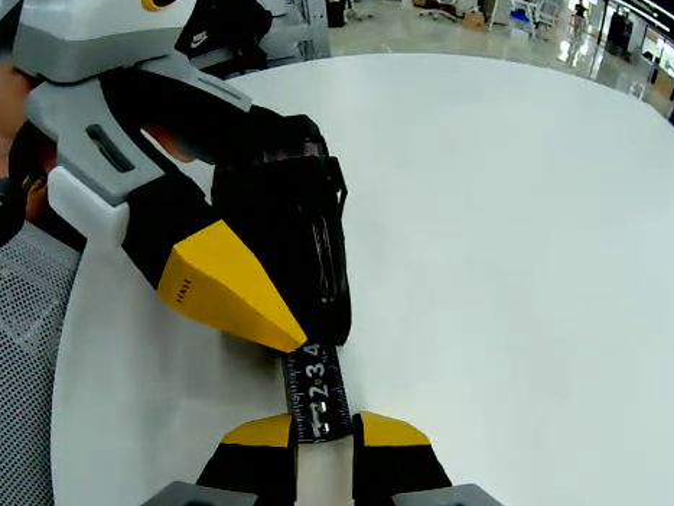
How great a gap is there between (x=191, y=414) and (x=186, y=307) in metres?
0.074

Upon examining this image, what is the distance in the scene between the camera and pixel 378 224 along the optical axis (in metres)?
0.180

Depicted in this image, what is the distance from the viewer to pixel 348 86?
306mm

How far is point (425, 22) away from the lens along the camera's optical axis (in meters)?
3.007

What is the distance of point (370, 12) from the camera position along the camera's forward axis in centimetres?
322.9

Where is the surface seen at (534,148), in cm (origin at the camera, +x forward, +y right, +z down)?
(21.8, 17.5, -9.4)

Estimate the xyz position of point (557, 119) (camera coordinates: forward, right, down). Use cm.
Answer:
(25.5, 25.1, -15.3)

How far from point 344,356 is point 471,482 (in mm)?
88

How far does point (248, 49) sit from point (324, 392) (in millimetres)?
918

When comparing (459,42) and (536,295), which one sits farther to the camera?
(459,42)

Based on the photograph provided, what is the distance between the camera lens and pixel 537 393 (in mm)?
117

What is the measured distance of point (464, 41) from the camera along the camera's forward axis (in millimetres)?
2584

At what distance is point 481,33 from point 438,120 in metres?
4.099

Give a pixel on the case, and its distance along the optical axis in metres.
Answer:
[286, 234], 0.112 metres

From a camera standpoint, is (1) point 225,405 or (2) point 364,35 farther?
(2) point 364,35

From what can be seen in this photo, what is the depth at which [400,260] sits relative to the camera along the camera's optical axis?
166 mm

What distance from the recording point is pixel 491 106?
0.262 meters

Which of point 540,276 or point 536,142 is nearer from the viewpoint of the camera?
point 540,276
